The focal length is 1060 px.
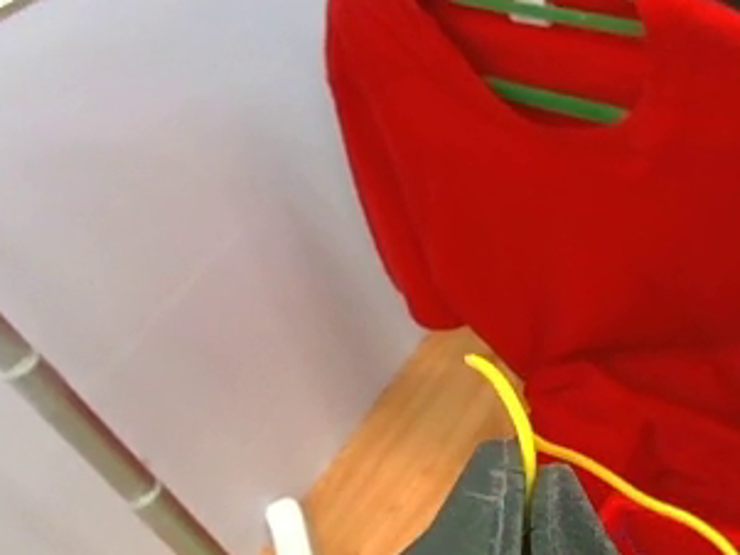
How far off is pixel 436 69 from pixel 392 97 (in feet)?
0.186

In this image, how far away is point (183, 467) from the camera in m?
0.863

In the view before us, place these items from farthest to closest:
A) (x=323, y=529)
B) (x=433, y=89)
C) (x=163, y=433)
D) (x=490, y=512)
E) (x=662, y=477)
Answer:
(x=323, y=529), (x=163, y=433), (x=662, y=477), (x=433, y=89), (x=490, y=512)

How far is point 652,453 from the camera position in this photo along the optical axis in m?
0.784

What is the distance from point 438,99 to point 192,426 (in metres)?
0.347

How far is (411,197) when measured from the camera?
0.790 m

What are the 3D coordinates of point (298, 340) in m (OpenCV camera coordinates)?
(-0.058, 0.055, 0.939)

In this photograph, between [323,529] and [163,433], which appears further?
[323,529]

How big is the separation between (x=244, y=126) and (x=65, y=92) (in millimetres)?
153

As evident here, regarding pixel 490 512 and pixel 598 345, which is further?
pixel 598 345

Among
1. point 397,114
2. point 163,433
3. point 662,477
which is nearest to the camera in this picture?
point 397,114

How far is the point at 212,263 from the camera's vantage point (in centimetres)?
86.2

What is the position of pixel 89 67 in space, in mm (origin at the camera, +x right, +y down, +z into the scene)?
(-186, -142, 769)

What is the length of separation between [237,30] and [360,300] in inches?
10.51

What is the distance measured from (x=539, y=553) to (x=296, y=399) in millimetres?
849

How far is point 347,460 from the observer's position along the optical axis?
3.191 feet

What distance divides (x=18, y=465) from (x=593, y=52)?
480mm

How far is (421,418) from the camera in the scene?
97.3cm

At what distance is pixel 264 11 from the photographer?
86.9cm

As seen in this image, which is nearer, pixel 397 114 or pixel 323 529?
pixel 397 114

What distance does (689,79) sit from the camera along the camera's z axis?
52.7 centimetres

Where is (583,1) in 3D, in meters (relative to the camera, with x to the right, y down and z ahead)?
(0.112, -0.143, 0.550)

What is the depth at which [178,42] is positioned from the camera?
818mm
